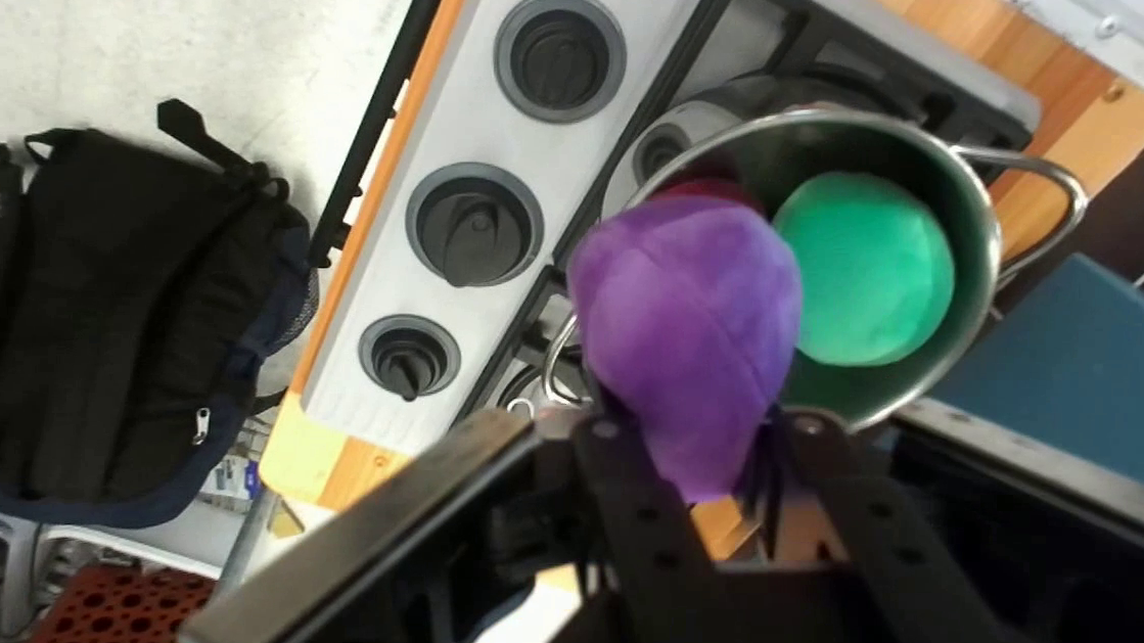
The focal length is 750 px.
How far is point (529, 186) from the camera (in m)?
0.312
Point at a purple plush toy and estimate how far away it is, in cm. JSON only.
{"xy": [684, 275], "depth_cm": 13.2}
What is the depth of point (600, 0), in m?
0.274
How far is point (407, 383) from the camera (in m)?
0.351
